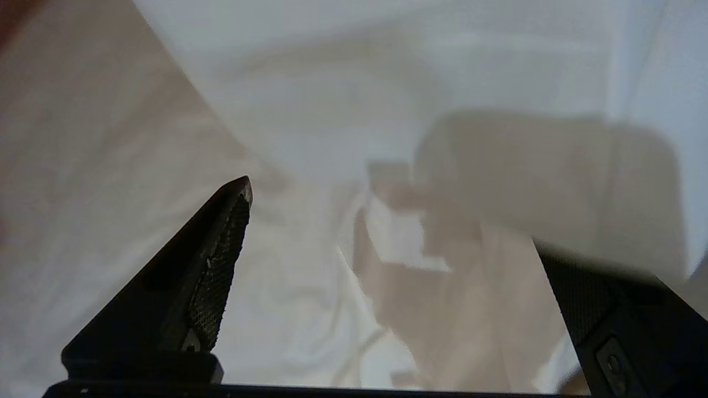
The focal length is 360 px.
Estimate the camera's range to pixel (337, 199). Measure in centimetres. about 28.2 centimetres
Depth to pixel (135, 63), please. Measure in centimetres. about 54.4 centimetres
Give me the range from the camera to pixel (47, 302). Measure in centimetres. about 35.9 centimetres
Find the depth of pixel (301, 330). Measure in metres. about 0.273 metres
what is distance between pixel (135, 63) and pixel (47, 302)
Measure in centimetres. about 36.6 centimetres
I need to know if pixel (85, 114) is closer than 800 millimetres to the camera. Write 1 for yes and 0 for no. 1
